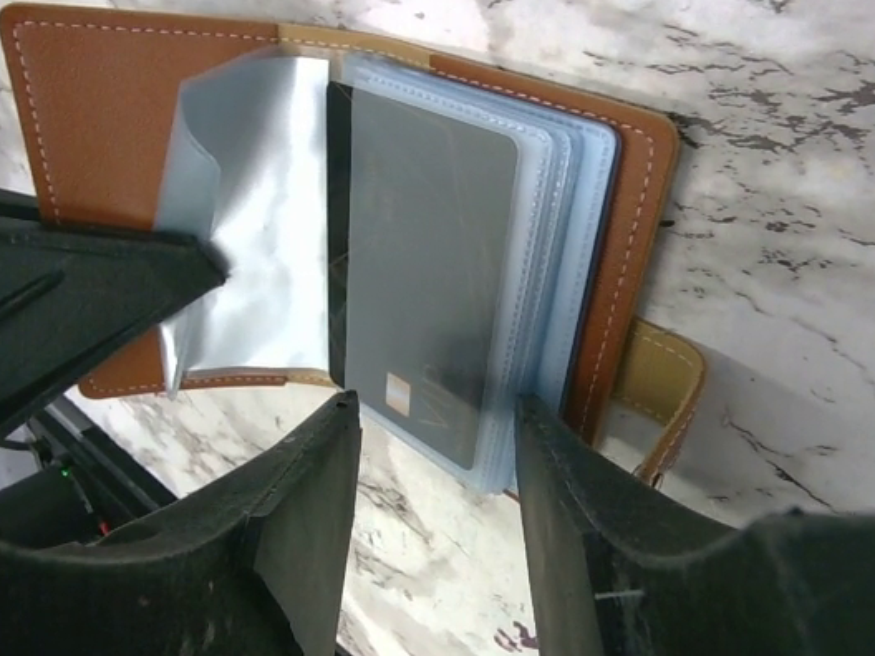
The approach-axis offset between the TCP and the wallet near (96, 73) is 5.5 cm.
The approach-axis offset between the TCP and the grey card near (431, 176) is 3.0 cm.
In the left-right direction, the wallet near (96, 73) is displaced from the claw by 7.6 cm left.
